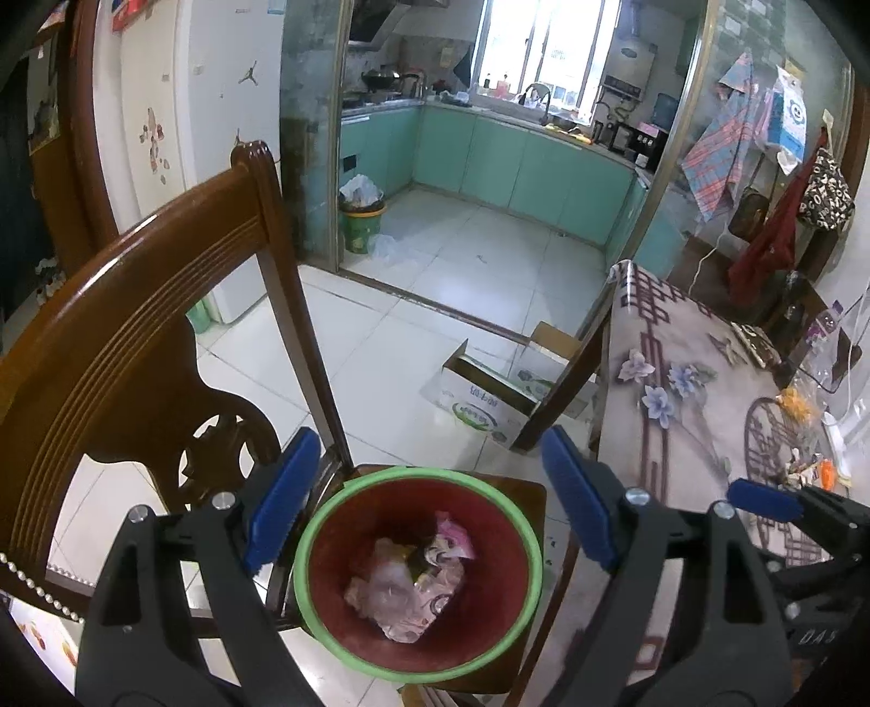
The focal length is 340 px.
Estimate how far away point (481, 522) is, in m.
0.353
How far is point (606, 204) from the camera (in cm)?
210.2
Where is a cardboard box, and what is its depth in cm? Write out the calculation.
Location: (476, 394)
Edge pixels: (443, 365), (519, 431)
Size in the image = √((519 − 443)² + (431 − 365)²) = 101 px
Physical size ≈ 33.3 cm
Distance = focal length × physical size ÷ size in the image = 340 × 33.3 ÷ 101 = 112.1 cm
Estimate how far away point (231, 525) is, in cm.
6.4
